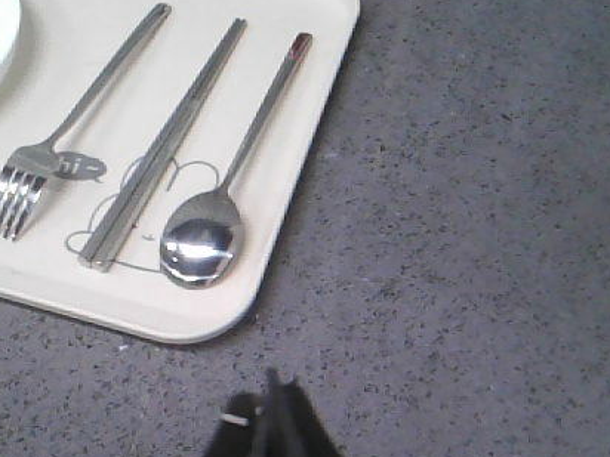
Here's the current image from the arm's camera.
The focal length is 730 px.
estimated depth of the silver fork at column 34, row 158: 355 millimetres
point-to-point distance the chopsticks at column 163, row 141–the cream tray at column 290, row 130: 68 millimetres
the chopsticks at column 163, row 141 distance from viewpoint: 378 millimetres
